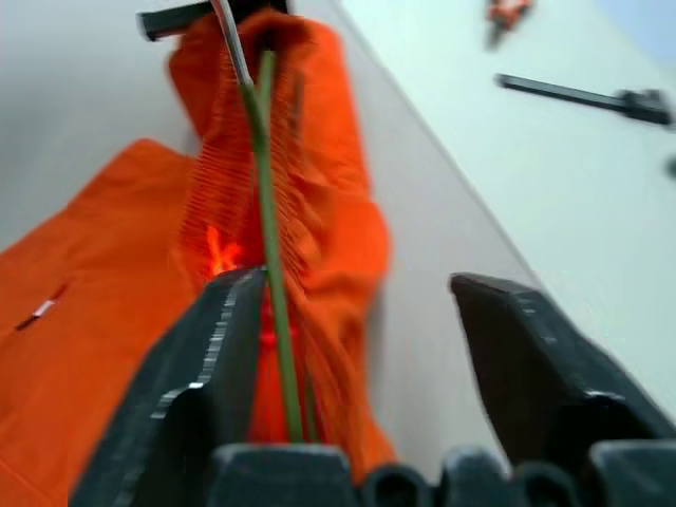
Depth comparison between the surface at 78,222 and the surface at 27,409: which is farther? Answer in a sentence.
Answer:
Ranking the surface at 78,222 and the surface at 27,409 by depth, the farther comes out as the surface at 78,222.
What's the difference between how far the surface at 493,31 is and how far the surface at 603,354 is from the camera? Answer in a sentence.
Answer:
The range offset of the surface at 493,31 beyond the surface at 603,354 is 0.434 m.
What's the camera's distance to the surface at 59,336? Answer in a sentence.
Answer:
From the look of it, the surface at 59,336 is 0.240 m from the camera.
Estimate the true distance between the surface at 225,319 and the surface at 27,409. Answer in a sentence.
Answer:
The distance from the surface at 225,319 to the surface at 27,409 is 0.225 m.
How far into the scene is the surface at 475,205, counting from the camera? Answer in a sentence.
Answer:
Looking through the camera, the surface at 475,205 is about 0.367 m away.
